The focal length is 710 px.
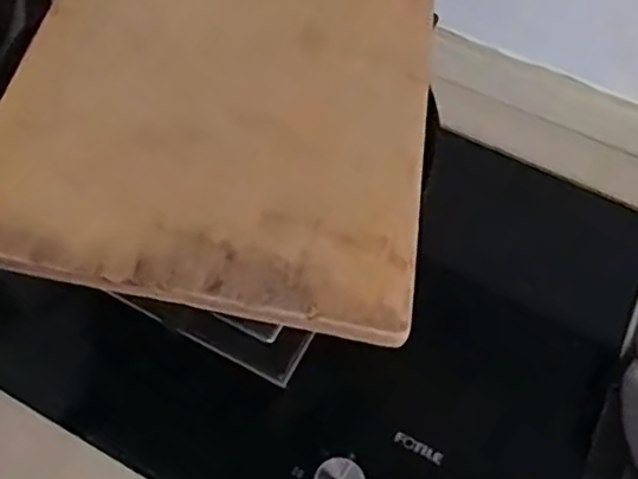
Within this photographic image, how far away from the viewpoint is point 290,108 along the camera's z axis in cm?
54.9

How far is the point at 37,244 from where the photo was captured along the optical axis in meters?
0.436

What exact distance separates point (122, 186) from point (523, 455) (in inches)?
14.90

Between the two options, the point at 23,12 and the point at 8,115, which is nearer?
the point at 8,115

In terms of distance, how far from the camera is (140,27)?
56.9 centimetres

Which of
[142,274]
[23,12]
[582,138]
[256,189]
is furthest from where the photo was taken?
[582,138]

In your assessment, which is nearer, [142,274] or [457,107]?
[142,274]

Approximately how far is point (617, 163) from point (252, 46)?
0.406m

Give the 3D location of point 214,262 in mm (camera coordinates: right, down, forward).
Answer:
(-65, 14, 443)

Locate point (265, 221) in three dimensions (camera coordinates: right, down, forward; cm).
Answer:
(-3.6, -1.2, 47.4)

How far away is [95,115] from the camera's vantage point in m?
0.500

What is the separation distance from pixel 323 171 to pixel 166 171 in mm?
110

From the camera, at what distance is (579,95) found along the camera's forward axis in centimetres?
73.6

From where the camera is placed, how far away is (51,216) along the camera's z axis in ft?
1.462

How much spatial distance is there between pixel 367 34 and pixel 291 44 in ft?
0.206

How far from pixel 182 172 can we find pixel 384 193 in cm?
14.0

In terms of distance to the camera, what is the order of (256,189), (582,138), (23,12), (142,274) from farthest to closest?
1. (582,138)
2. (23,12)
3. (256,189)
4. (142,274)

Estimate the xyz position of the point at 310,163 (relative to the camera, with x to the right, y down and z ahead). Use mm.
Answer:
(-6, -55, 511)

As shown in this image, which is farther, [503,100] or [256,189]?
[503,100]

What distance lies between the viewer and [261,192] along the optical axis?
49.0cm

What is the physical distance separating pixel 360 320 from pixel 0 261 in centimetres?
22.0

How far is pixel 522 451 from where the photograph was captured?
23.04 inches

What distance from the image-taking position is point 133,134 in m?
0.500
